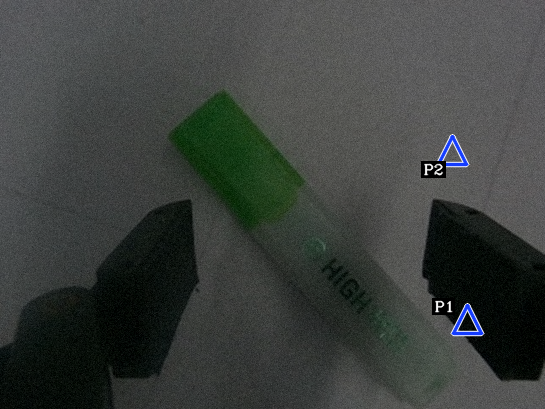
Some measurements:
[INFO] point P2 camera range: 0.135 metres.
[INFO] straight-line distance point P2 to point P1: 0.074 metres.
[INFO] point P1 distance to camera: 0.082 metres.
